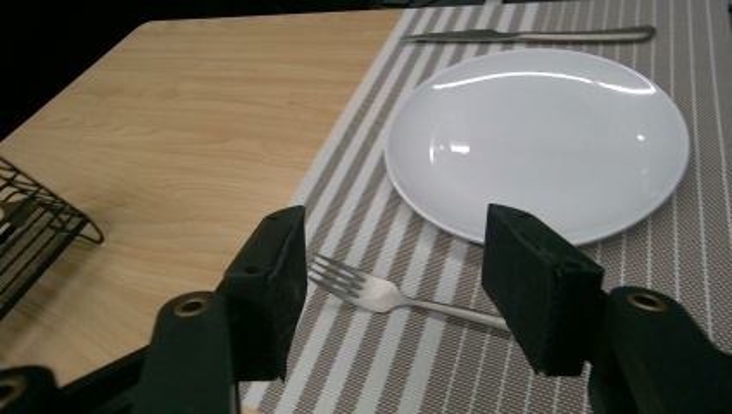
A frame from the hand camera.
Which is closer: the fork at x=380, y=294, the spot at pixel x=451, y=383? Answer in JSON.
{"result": "spot at pixel x=451, y=383"}
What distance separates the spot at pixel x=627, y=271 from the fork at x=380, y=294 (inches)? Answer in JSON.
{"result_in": 5.8}
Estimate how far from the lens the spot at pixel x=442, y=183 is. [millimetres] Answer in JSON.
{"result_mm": 282}
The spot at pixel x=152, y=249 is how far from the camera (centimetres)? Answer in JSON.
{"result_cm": 32.1}
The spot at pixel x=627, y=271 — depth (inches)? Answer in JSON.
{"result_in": 8.5}
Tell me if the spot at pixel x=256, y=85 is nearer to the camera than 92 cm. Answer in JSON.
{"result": true}
